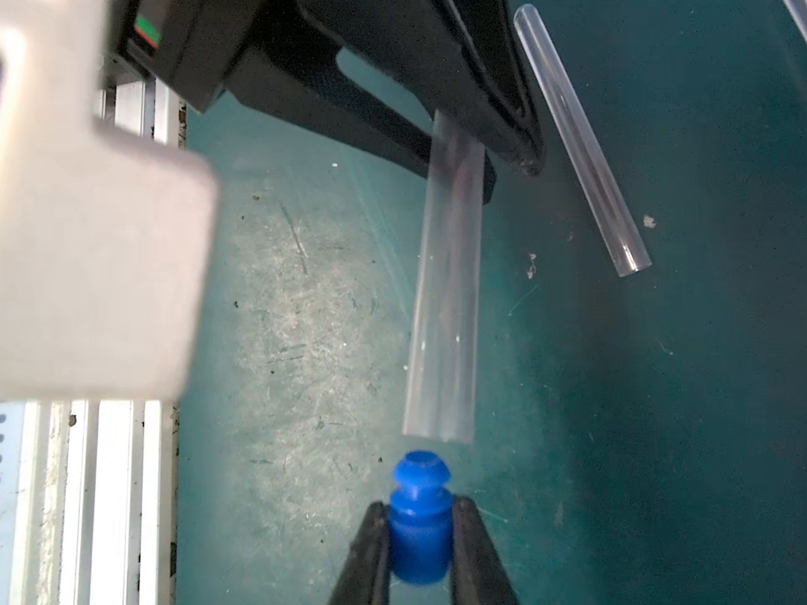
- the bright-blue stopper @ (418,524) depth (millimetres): 85
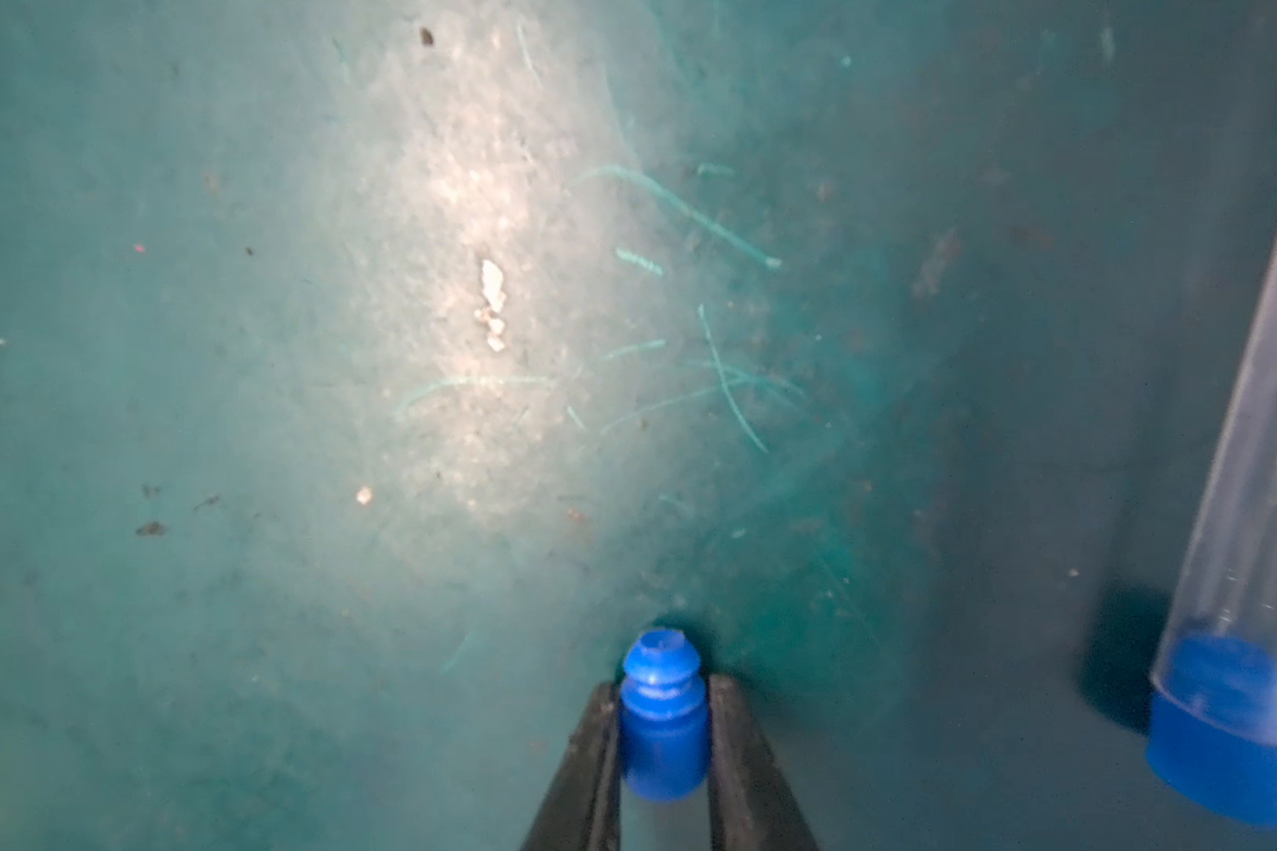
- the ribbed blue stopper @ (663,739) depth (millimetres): 85
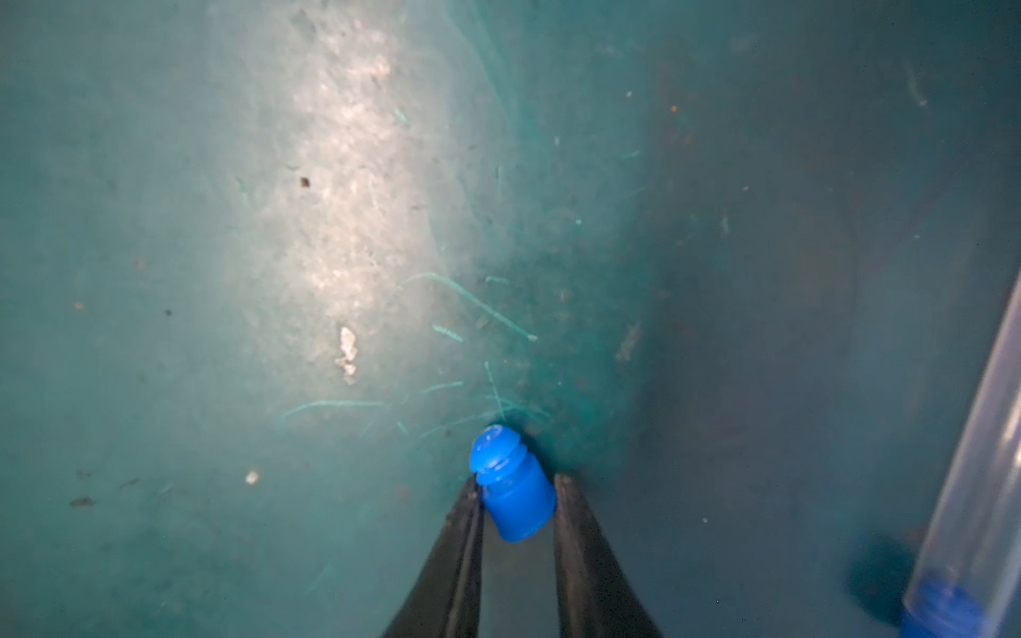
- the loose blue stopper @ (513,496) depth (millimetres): 85
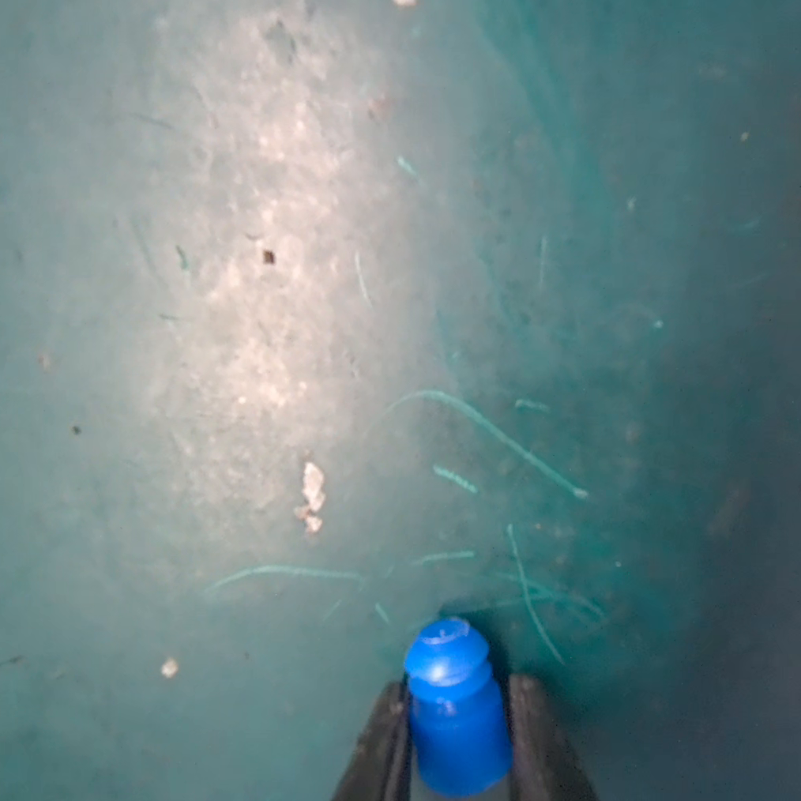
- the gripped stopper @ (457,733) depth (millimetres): 85
